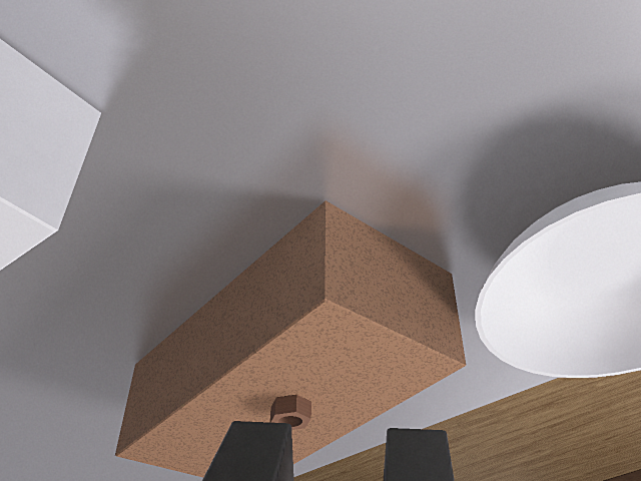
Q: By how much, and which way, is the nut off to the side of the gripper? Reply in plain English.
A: From here, 54 millimetres to the left.
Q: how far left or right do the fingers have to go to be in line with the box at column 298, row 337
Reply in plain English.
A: 44 millimetres to the left or so.
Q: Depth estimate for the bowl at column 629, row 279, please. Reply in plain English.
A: 395 millimetres or so.
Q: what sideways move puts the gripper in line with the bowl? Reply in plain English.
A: Roughly 137 millimetres to the right.
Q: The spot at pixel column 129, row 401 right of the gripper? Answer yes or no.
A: no
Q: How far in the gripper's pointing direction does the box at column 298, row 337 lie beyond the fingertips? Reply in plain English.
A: The box at column 298, row 337 is 176 millimetres ahead.
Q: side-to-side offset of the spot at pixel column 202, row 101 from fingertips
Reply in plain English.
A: That's 80 millimetres to the left.
